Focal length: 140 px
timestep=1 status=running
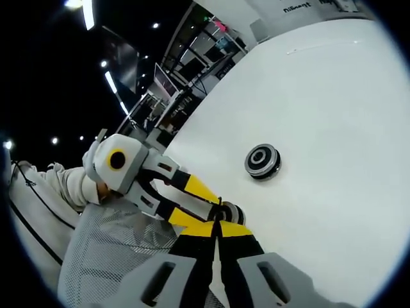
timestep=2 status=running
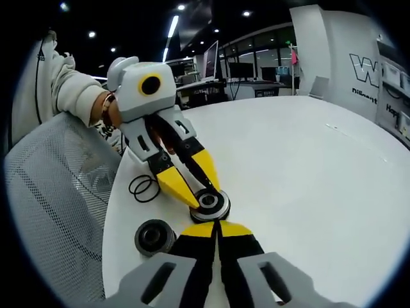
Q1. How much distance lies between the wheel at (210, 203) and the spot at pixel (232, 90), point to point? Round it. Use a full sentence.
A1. Between the wheel at (210, 203) and the spot at pixel (232, 90), the distance is 92 inches.

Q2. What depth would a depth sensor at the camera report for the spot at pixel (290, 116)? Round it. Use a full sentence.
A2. The range from the camera to the spot at pixel (290, 116) is 15 inches.

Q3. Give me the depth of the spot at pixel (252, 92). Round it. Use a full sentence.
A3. By my estimate, the spot at pixel (252, 92) is 74 inches from the camera.

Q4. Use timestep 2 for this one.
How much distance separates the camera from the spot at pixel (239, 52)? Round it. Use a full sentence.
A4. The camera sees the spot at pixel (239, 52) at a depth of 143 inches.

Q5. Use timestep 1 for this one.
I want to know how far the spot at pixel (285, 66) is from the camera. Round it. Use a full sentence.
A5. Measured from the camera, the spot at pixel (285, 66) is 10 inches away.

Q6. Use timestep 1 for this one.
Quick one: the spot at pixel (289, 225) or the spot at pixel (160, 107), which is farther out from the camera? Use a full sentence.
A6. Of the spot at pixel (160, 107) and the spot at pixel (289, 225), the camera is farther from the spot at pixel (160, 107).

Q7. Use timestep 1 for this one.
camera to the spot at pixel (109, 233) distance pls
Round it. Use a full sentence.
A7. The spot at pixel (109, 233) lies at roughly 7 inches from the camera.

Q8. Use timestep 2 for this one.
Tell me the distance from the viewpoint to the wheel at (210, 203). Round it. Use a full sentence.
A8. The distance from the camera to the wheel at (210, 203) is 5 inches.

